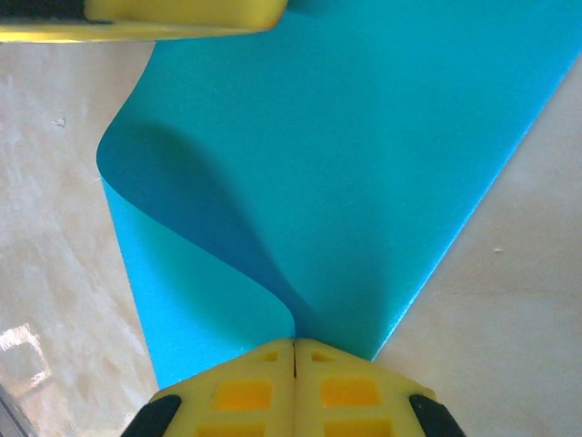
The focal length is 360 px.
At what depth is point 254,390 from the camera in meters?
0.070

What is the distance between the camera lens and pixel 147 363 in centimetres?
13.3

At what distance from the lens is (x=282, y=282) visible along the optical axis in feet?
0.297

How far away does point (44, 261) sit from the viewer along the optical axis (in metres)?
0.166

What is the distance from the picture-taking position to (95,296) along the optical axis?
14.6 centimetres

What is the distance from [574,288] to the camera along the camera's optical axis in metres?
0.062

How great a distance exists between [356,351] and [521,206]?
0.047m

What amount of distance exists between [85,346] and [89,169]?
0.079 metres

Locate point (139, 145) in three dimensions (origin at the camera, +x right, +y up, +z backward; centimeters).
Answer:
(-4.7, 2.4, -11.1)

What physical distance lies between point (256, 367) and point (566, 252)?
0.062 metres

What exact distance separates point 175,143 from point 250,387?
6.9 cm

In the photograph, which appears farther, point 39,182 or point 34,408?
point 34,408

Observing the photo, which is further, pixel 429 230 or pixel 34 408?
pixel 34 408

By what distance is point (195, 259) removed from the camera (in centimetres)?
10.4

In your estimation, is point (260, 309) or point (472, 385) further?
point (260, 309)

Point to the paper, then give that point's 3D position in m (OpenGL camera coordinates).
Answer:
(364, 164), at (0.016, 0.012, -0.076)

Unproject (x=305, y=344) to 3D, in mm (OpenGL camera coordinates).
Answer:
(3, -29, -85)

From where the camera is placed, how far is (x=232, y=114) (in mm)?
91
